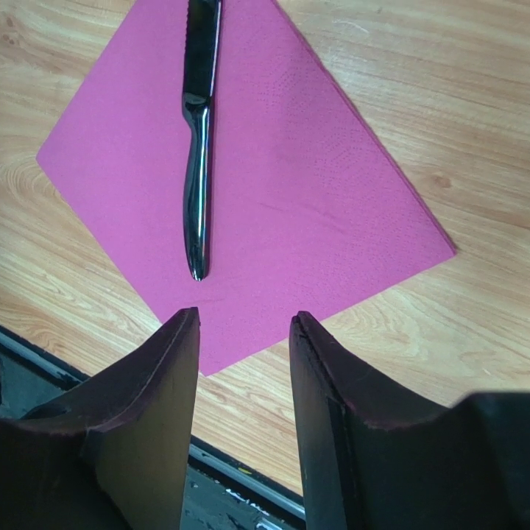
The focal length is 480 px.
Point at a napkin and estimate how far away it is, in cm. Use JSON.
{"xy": [309, 188], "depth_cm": 24.9}
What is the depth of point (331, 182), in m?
0.241
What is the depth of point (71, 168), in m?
0.325
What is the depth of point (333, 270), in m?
0.263
